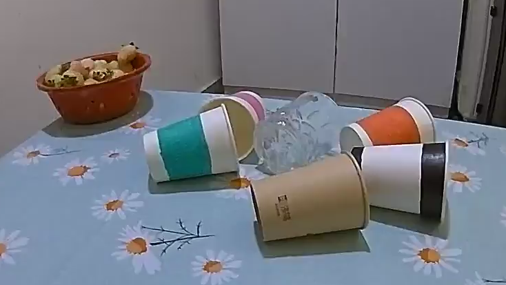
Input: Going straight to the teal-banded cup seen at (194, 146) from the tan paper cup seen at (324, 196), does the wrist move toward the image's right or left side?
Output: Left
Input: Sweeping a vertical line from the image's left edge toward its right, would it reach the teal-banded cup seen at (194, 146) before the tan paper cup seen at (324, 196)?
Output: Yes
